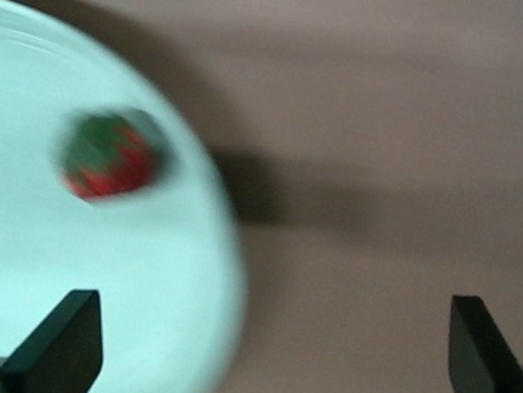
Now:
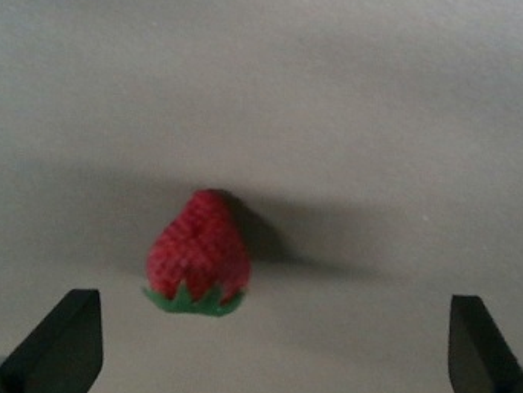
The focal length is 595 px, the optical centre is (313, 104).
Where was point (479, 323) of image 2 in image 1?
on the gripper
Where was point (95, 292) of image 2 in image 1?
on the gripper
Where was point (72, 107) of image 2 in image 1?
out of view
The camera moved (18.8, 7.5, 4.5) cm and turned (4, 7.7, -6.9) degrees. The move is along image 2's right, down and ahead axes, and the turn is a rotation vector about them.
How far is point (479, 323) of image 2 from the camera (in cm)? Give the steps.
Same point in image 1: it moves with the camera, so can't triangulate
Estimated depth ≈ 13.4 cm
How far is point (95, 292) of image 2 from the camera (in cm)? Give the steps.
Same point in image 1: it moves with the camera, so can't triangulate
Estimated depth ≈ 14.7 cm
